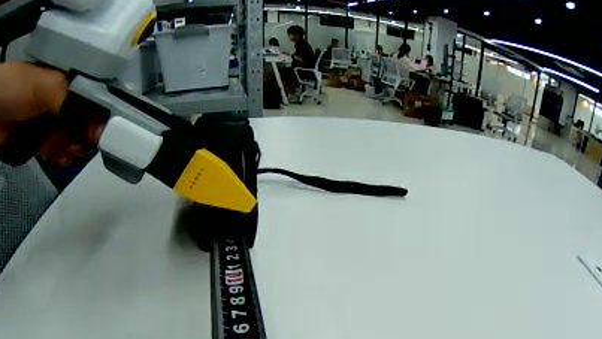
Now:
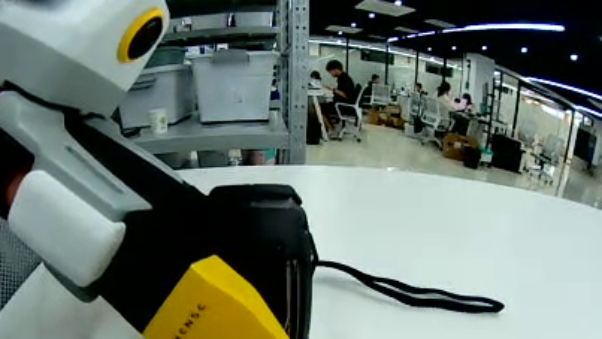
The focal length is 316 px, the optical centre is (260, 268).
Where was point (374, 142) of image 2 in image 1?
[334, 104]
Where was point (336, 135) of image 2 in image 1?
[296, 98]
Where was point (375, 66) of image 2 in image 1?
[335, 30]
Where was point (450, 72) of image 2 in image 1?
[411, 34]
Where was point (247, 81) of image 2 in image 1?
[207, 52]
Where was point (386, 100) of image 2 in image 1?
[346, 63]
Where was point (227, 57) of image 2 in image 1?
[188, 32]
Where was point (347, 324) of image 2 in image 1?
[286, 203]
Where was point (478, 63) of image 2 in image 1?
[440, 26]
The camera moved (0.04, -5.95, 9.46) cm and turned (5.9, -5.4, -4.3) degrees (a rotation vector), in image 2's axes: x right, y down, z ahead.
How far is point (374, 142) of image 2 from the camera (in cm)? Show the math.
Match in image 1: (334, 104)
Lens distortion: too large to triangulate
Depth ~ 406.0 cm
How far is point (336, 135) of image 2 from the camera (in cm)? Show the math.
Match in image 1: (296, 98)
Lens distortion: too large to triangulate
Depth ~ 395.8 cm
